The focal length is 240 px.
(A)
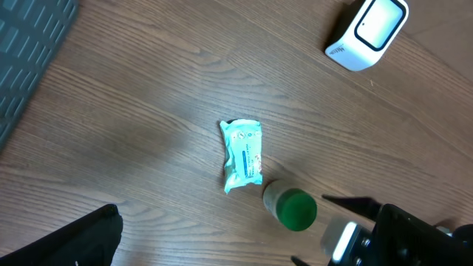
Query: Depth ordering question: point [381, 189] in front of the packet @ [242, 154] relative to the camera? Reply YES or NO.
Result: NO
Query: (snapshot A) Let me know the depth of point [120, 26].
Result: 379mm
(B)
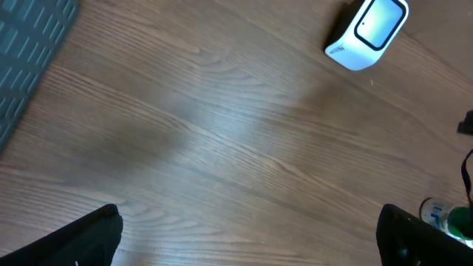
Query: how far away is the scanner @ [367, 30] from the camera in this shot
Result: 422mm
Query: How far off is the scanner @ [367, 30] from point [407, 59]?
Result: 197mm
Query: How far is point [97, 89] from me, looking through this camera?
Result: 376mm
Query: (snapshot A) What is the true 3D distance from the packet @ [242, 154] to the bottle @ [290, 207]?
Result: 117mm
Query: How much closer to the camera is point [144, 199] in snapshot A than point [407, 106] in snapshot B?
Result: 145mm
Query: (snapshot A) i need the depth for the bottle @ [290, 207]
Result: 385mm
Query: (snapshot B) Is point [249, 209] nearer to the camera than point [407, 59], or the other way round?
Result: Point [249, 209]
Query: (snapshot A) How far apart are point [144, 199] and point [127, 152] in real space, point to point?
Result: 84mm
